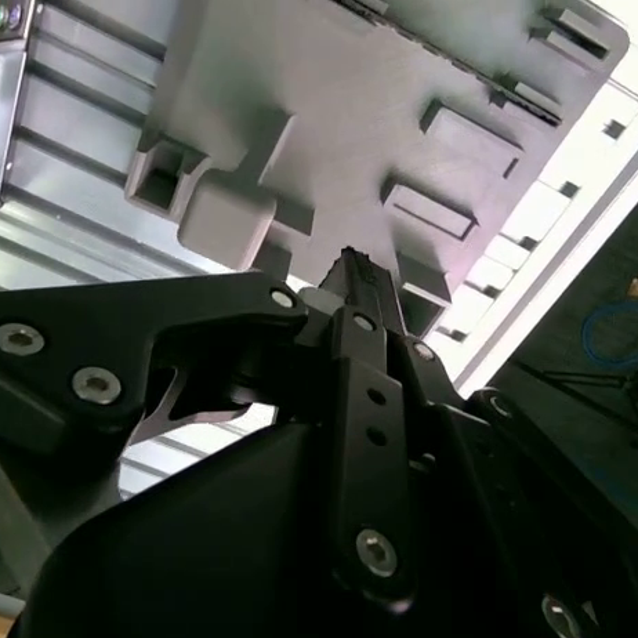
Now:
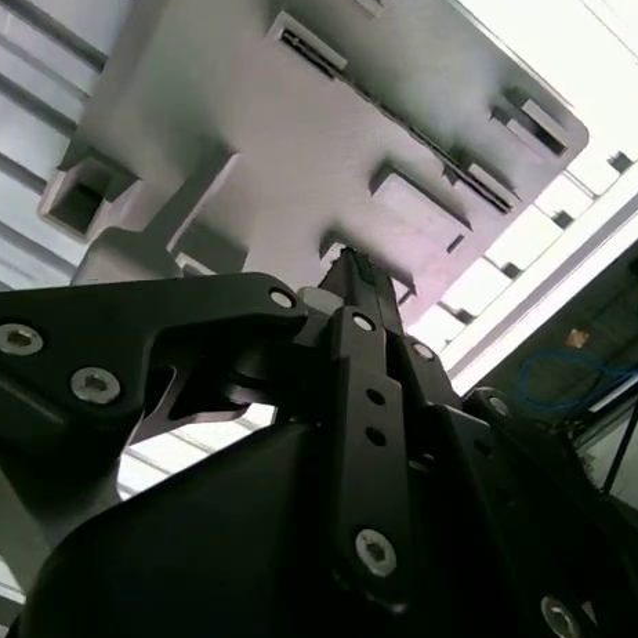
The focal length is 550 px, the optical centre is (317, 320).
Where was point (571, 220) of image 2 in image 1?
[622, 128]
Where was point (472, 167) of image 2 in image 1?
[519, 86]
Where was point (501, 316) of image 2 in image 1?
[565, 237]
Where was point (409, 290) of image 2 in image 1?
[472, 222]
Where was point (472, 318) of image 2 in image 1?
[535, 244]
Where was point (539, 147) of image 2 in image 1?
[581, 54]
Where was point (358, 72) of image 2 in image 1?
[399, 14]
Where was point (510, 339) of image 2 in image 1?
[576, 258]
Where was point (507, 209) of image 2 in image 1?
[558, 122]
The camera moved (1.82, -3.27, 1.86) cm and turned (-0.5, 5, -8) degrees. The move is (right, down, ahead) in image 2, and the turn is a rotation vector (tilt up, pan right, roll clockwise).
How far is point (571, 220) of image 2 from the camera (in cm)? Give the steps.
Same point in image 1: (622, 128)
Lens distortion: small
Corrected for the turn = (622, 128) rotated by (0.5, -5, 8) degrees = (585, 171)
Disparity in y = 171 − 220 = -49 px
Pixels from centre = 171 − 320 = -149 px
Depth = (focal length × move down − pixels from centre × move ahead) / disparity = (550 × (-3.27) − (-149) × 1.86) / (-49) = (-1798.5 − (-277.14)) / (-49) = -1521.36 / (-49) = 31.0 cm
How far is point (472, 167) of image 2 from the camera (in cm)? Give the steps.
Same point in image 1: (519, 86)
Lens distortion: small
Corrected for the turn = (519, 86) rotated by (0.5, -5, 8) degrees = (497, 114)
Disparity in y = 114 − 167 = -53 px
Pixels from centre = 114 − 320 = -206 px
Depth = (focal length × move down − pixels from centre × move ahead) / disparity = (550 × (-3.27) − (-206) × 1.86) / (-53) = (-1798.5 − (-383.16)) / (-53) = -1415.34 / (-53) = 26.7 cm
